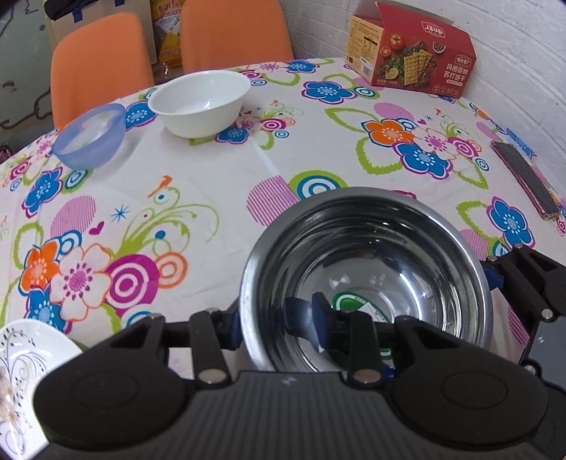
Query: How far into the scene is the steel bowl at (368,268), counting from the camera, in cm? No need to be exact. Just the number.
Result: 17
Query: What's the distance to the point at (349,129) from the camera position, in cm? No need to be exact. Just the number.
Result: 29
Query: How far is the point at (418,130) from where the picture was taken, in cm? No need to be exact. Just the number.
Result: 31
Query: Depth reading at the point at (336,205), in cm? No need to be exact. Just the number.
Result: 15
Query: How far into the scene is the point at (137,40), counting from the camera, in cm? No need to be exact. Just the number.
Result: 50
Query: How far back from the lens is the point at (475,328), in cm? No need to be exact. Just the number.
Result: 12
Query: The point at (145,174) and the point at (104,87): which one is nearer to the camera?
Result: point at (145,174)
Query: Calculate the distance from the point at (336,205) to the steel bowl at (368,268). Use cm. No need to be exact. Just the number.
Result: 5
